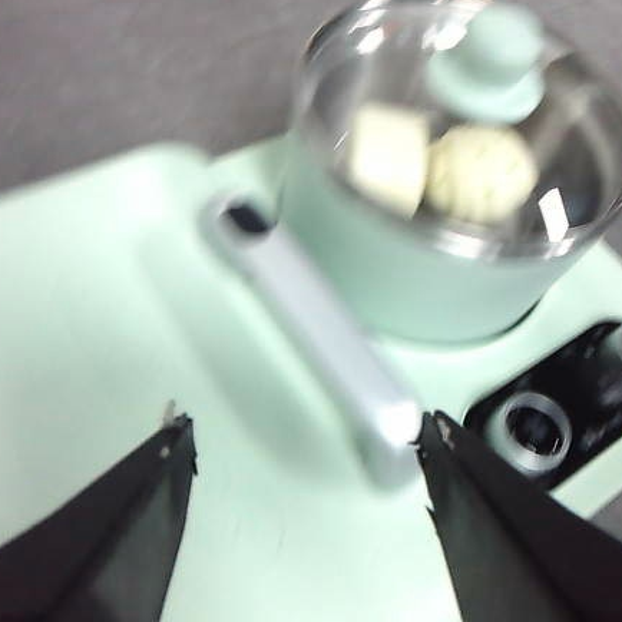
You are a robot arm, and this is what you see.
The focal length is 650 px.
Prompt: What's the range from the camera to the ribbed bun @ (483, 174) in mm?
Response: 308

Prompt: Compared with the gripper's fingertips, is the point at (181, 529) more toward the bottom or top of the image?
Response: bottom

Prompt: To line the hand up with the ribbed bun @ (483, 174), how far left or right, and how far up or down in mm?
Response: 81 to the right; 9 up

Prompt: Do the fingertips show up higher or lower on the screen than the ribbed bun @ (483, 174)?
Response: lower

